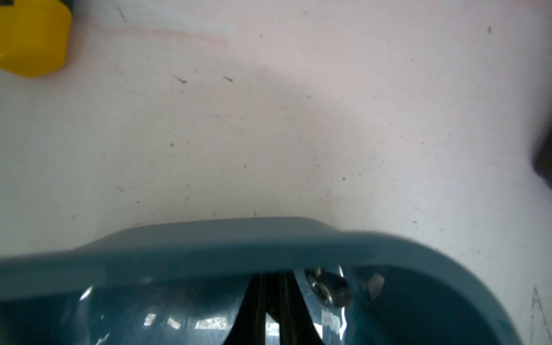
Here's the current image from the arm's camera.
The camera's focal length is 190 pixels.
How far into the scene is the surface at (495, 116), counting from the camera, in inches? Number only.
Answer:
4.9
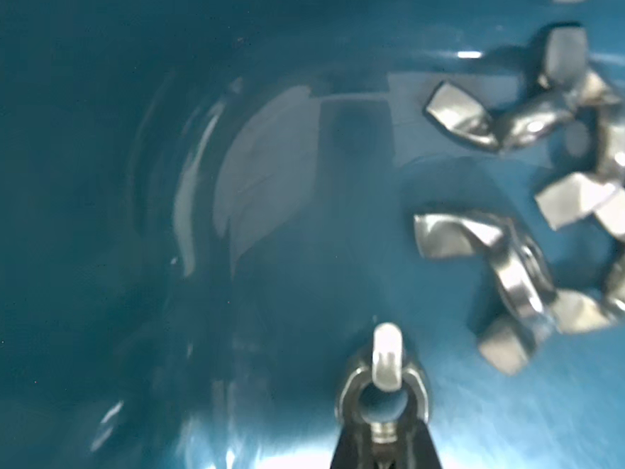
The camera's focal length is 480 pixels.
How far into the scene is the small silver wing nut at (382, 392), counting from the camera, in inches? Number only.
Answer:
4.4
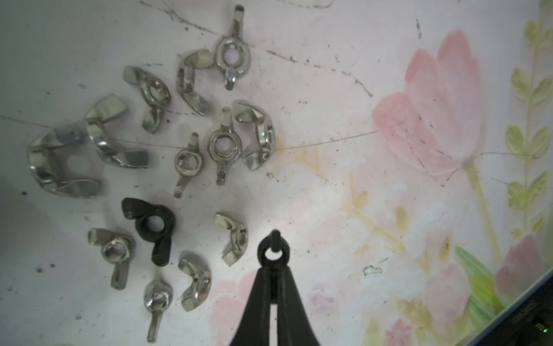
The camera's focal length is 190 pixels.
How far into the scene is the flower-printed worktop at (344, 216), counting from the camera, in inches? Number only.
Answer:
5.8
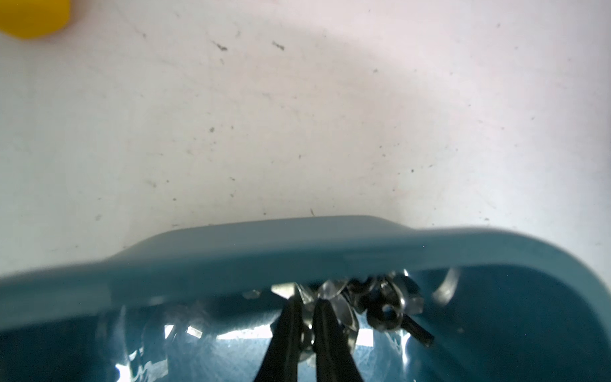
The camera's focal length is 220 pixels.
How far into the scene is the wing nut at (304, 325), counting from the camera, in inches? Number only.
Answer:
3.7
